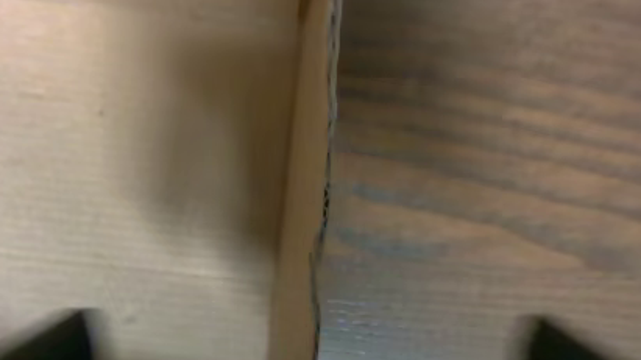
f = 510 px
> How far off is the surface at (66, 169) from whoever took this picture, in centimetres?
19
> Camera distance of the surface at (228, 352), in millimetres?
190
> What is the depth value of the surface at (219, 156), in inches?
8
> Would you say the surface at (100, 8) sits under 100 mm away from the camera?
no
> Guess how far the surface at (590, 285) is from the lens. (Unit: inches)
8
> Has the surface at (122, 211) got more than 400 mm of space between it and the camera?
no
